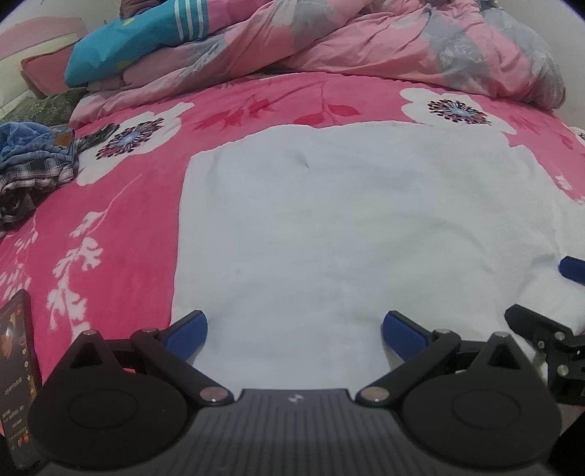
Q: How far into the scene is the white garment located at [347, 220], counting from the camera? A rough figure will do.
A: Around 19 cm.
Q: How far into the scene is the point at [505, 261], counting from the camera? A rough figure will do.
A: Around 15 cm.
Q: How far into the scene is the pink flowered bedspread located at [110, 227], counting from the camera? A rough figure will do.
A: Around 22 cm.
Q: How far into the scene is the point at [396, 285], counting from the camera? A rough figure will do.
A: Around 15 cm.
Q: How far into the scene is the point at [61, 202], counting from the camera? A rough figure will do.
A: Around 28 cm.
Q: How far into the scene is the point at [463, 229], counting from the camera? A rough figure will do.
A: Around 17 cm.
